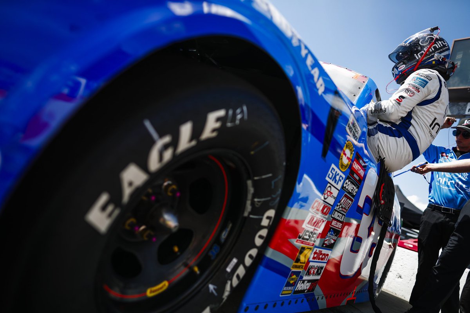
(1) How much is the width of the driver? Reply in plain English.
Solution: Roughly 46 centimetres.
(2) Need depth of the driver from the camera. Reply in plain English.
Solution: About 210 centimetres from the camera.
